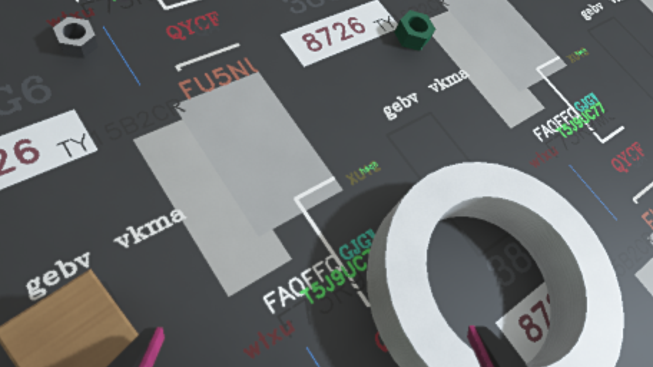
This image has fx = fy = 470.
With respect to the fingers, the cube seen at (66, 340) is located on the left.
With respect to the fingers, the nut seen at (411, 36) is located on the right.
With respect to the fingers, the roll of tape seen at (560, 263) is located on the right.
With respect to the fingers, the nut seen at (72, 30) is located on the left.
With respect to the fingers, pixel (344, 310) is located on the right.
With respect to the fingers, pixel (536, 207) is located on the right.
In the wrist camera image, the vertical offset of the cube seen at (66, 340) from the gripper's pointing line is 0.004 m down.
